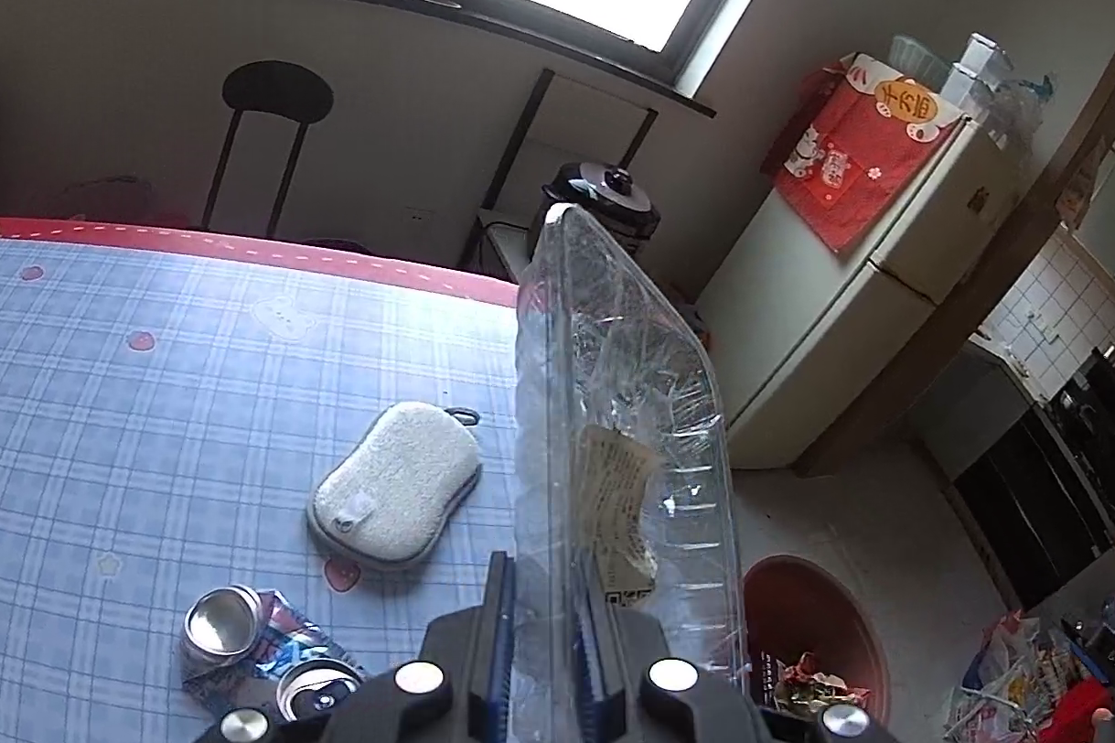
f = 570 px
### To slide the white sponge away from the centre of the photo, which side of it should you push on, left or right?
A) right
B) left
A) right

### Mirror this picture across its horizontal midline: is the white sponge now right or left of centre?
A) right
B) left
B) left

